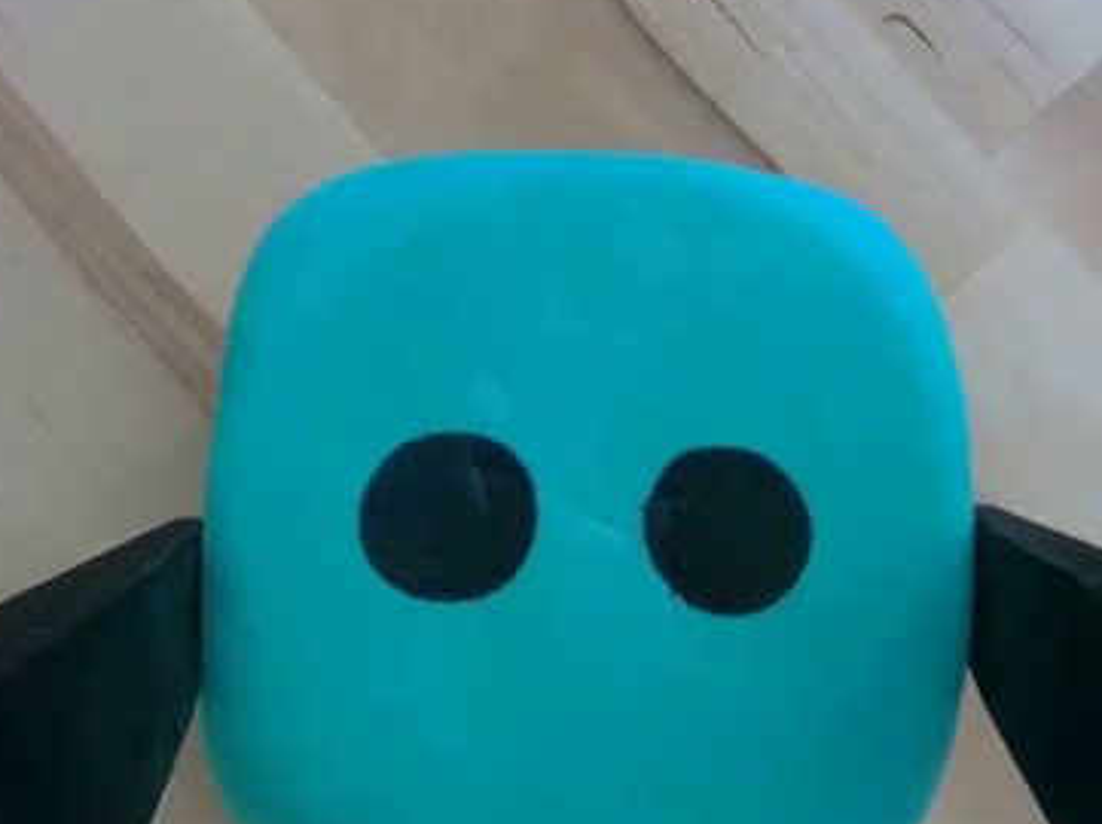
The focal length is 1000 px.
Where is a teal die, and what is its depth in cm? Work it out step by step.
Pixel: (587, 517)
Edge pixels: (209, 523), (969, 554)
Size in pixels = sqrt((969 - 209)^2 + (554 - 523)^2) = 761 px
Actual size ≈ 7.8 cm
Depth = focal length * actual size / size in pixels = 1000 * 7.8 / 761 = 10.2 cm
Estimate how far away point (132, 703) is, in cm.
8.7
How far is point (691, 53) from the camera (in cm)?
19.0
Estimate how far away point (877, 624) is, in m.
0.100
